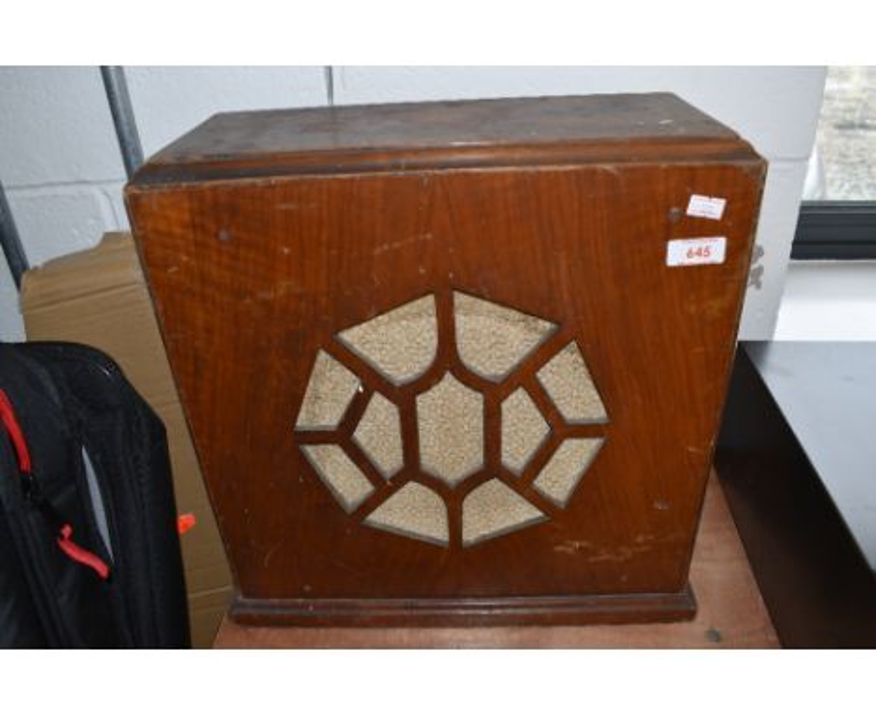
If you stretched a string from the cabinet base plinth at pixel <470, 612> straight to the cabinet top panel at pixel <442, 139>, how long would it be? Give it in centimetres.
42.0 cm

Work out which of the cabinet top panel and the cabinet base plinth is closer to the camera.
The cabinet top panel

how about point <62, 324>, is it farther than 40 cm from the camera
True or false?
True

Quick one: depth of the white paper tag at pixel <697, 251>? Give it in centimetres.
73.9 cm

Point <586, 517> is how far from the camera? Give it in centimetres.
86.7 cm

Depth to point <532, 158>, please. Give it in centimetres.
71.8 cm

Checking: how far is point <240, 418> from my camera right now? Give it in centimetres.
82.0 cm

